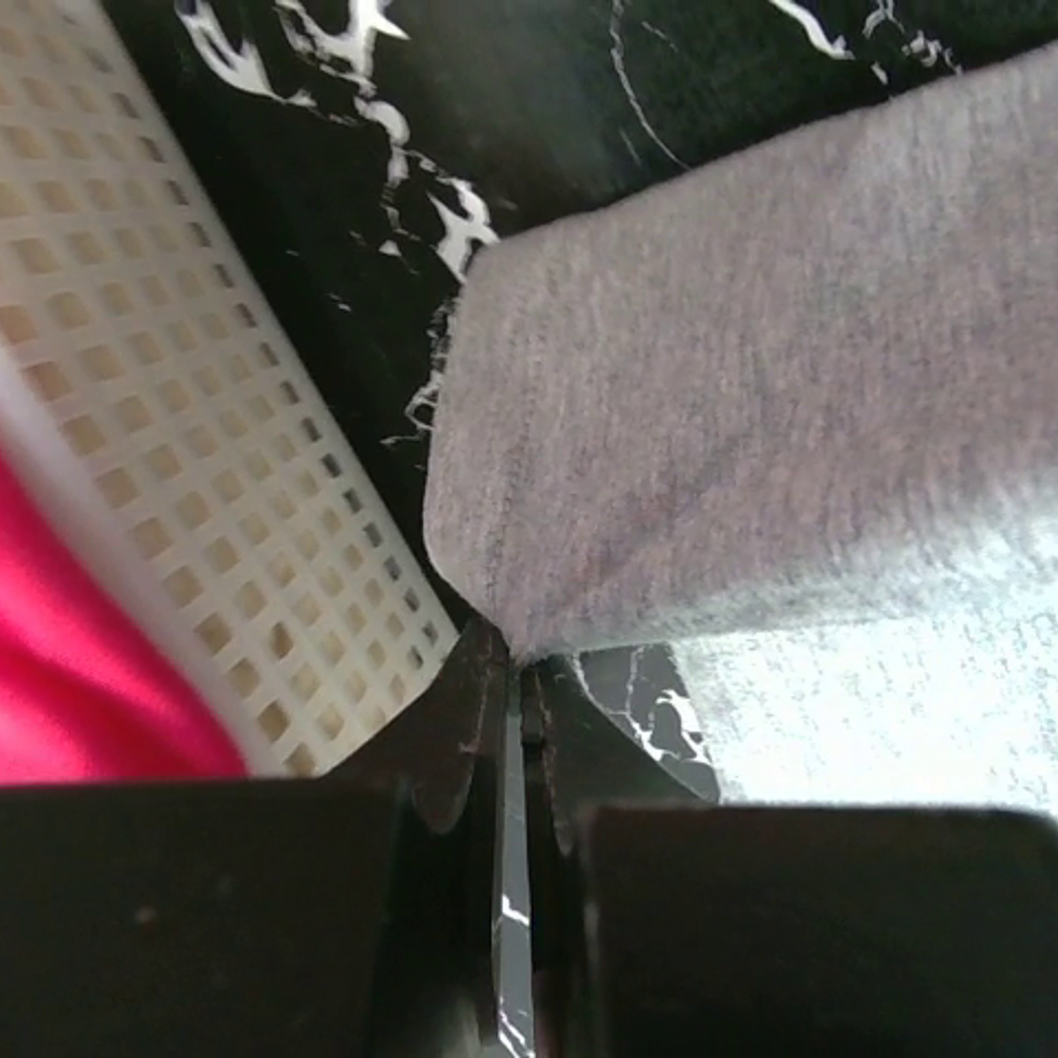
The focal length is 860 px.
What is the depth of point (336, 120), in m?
0.197
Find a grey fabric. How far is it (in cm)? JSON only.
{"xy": [891, 364], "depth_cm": 14.4}
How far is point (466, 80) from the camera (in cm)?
18.1
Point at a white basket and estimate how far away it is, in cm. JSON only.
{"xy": [9, 181], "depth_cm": 15.1}
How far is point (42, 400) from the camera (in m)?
0.129
